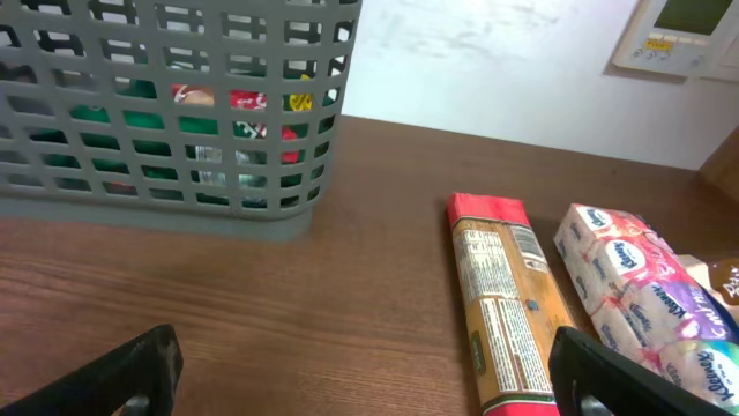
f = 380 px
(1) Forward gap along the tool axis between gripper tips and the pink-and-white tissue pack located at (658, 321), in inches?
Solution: It's 5.4 in.
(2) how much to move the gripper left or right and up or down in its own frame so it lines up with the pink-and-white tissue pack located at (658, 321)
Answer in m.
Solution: Move 0.207 m right and 0.113 m down.
